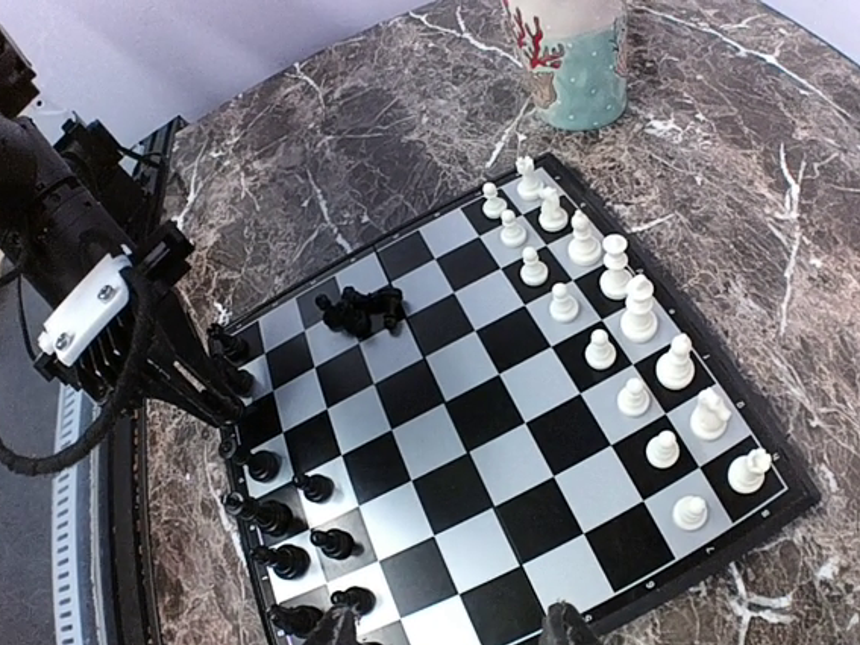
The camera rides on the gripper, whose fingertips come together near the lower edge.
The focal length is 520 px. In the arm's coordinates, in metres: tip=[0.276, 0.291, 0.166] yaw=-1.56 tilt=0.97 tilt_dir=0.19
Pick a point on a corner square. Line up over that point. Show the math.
Corner square: pixel (504, 610)
Going straight down, the gripper lands at: (531, 627)
Offset right in the picture: about -0.012 m
Offset up in the picture: about 0.008 m
Picture right, in the arm's axes = (cos(yaw), sin(yaw)) = (cos(-1.56), sin(-1.56)) = (0.011, -1.000)
Picture up, in the arm's axes = (-sin(yaw), cos(yaw)) = (1.000, 0.011)
Move = offset right * picture right + offset up * picture up = -0.012 * (0.011, -1.000) + 0.008 * (1.000, 0.011) = (0.008, 0.012) m
New position = tip + move = (0.276, 0.291) + (0.008, 0.012) = (0.284, 0.303) m
Distance to move = sqrt(0.008^2 + 0.012^2) = 0.014 m
Lined up already (within 0.02 m)? 0.014 < 0.02, so yes
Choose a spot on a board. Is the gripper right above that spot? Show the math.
Board: pixel (501, 493)
Going straight down, the gripper lands at: (531, 627)
Offset right in the picture: about -0.011 m
Offset up in the picture: about 0.065 m
Picture right, in the arm's axes = (cos(yaw), sin(yaw)) = (cos(-1.56), sin(-1.56)) = (0.011, -1.000)
Picture up, in the arm's axes = (-sin(yaw), cos(yaw)) = (1.000, 0.011)
Move = offset right * picture right + offset up * picture up = -0.011 * (0.011, -1.000) + 0.065 * (1.000, 0.011) = (0.065, 0.012) m
New position = tip + move = (0.276, 0.291) + (0.065, 0.012) = (0.341, 0.303) m
Distance to move = sqrt(0.065^2 + 0.012^2) = 0.066 m
Lined up (within 0.02 m)? 0.066 >= 0.02, so no
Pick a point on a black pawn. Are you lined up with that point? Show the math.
Black pawn: pixel (288, 560)
Going straight down, the gripper lands at: (531, 627)
Offset right in the picture: about -0.122 m
Offset up in the picture: about 0.032 m
Picture right, in the arm's axes = (cos(yaw), sin(yaw)) = (cos(-1.56), sin(-1.56)) = (0.011, -1.000)
Picture up, in the arm's axes = (-sin(yaw), cos(yaw)) = (1.000, 0.011)
Move = offset right * picture right + offset up * picture up = -0.122 * (0.011, -1.000) + 0.032 * (1.000, 0.011) = (0.031, 0.122) m
New position = tip + move = (0.276, 0.291) + (0.031, 0.122) = (0.307, 0.413) m
Distance to move = sqrt(0.031^2 + 0.122^2) = 0.126 m
Lined up (within 0.02 m)? 0.126 >= 0.02, so no
